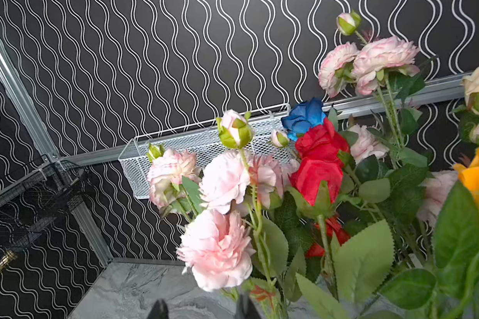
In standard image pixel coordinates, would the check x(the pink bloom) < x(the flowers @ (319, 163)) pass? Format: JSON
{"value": "yes"}
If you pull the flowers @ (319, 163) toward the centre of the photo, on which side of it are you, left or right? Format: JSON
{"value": "left"}
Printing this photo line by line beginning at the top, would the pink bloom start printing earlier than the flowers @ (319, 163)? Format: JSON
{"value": "no"}
